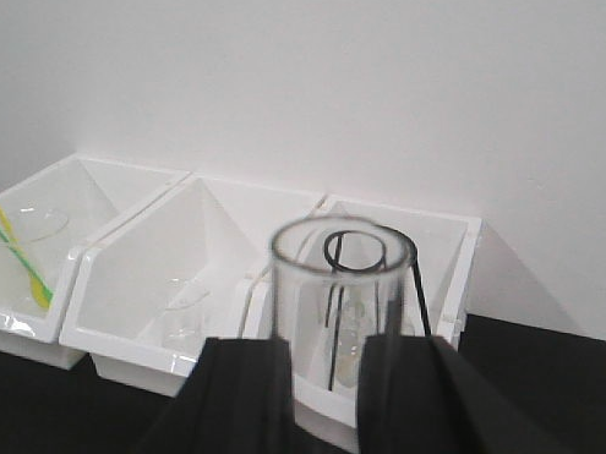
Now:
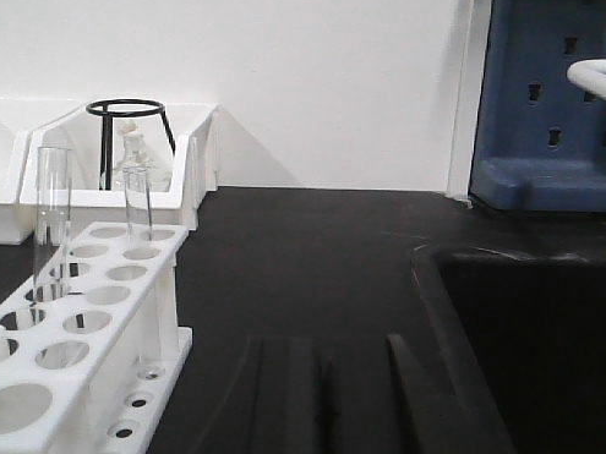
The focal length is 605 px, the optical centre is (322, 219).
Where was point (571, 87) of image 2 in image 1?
out of view
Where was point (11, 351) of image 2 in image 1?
out of view
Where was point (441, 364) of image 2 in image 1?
out of view
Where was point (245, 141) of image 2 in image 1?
[512, 267]
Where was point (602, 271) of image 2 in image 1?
out of view
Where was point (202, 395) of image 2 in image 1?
out of view
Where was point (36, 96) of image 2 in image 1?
[263, 183]
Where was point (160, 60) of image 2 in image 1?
[415, 159]
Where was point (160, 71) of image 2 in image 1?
[413, 172]
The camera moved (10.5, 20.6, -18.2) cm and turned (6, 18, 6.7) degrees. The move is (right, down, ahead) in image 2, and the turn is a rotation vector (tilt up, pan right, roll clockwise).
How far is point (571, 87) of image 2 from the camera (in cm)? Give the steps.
Match in image 1: out of view, so can't triangulate
Depth by eye ≈ 75.5 cm
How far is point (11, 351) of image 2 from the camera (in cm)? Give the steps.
Match in image 1: out of view, so can't triangulate
Depth by eye ≈ 29.6 cm
